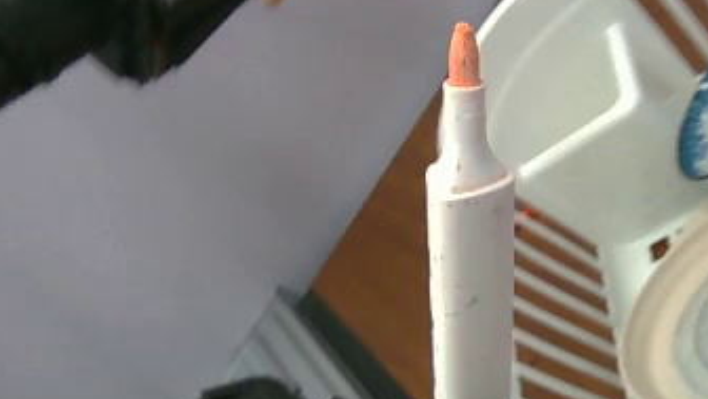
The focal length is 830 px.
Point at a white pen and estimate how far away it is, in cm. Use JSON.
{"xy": [470, 184], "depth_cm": 11.2}
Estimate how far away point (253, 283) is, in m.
0.856
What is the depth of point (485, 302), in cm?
12.2
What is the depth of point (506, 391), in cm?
13.3
